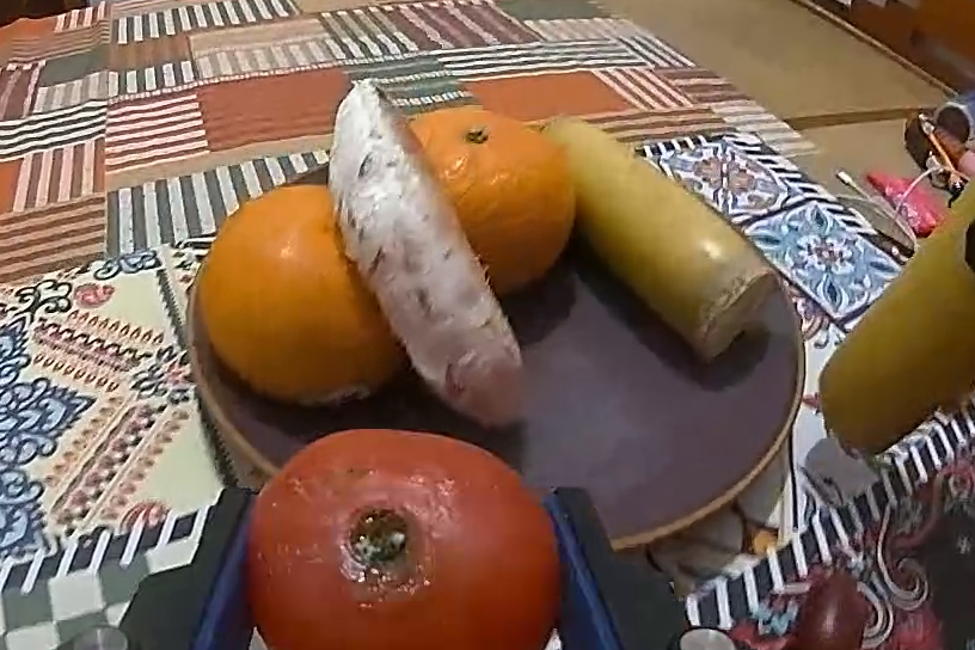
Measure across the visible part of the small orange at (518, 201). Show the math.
True span ≈ 5.7 cm
Edge pixels: (469, 106), (551, 265)
Span in the image = √((551 - 469)² + (265 - 106)²) = 179 px
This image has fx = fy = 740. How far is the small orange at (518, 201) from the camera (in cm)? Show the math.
Depth = focal length × true span / span in the image = 740 × 5.7 / 179 = 23.6 cm
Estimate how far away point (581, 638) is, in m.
0.089
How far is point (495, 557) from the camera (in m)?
0.094
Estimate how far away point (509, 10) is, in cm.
106.7
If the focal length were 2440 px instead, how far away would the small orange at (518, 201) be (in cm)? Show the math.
Depth = focal length × true span / span in the image = 2440 × 5.7 / 179 = 77.7 cm
